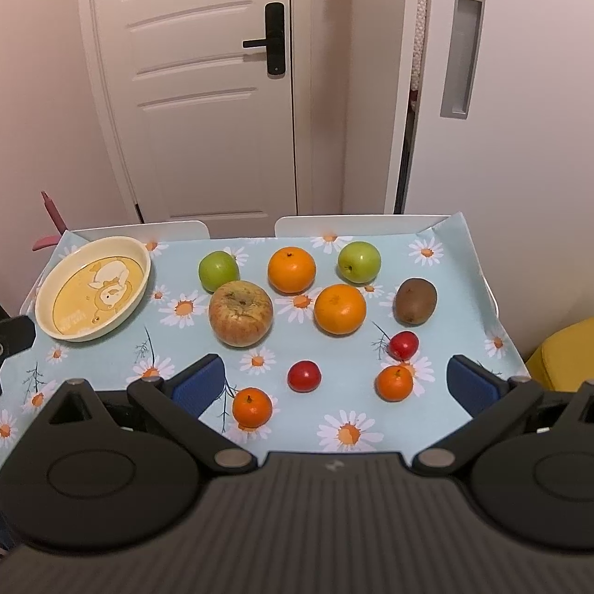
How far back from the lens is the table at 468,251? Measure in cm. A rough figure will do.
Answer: 45 centimetres
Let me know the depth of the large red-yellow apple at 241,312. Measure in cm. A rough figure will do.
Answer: 34 centimetres
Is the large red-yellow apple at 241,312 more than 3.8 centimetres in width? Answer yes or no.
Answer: yes
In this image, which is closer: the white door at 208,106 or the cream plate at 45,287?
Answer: the cream plate
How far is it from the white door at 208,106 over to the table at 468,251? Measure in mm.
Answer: 1134 millimetres
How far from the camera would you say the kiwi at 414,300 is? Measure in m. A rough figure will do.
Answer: 0.39 metres
